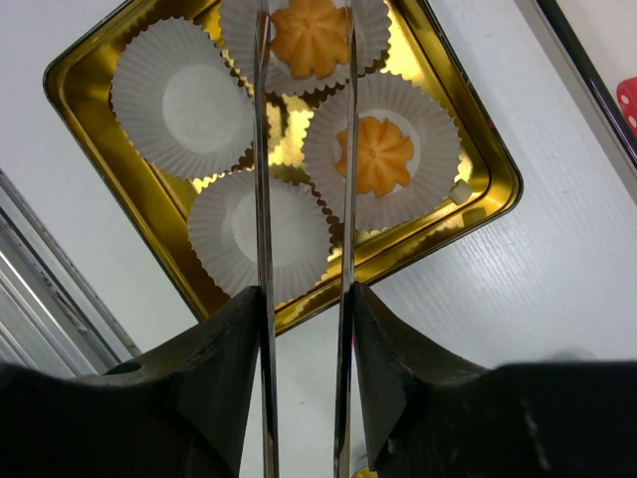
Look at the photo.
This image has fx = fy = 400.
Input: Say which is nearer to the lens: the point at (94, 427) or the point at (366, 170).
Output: The point at (94, 427)
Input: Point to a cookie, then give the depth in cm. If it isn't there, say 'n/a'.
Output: (310, 40), 20.5 cm
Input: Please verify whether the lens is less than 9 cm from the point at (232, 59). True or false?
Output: False
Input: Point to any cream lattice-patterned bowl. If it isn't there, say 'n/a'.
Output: n/a
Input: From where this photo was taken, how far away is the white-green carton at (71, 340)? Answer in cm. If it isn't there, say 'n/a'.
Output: n/a
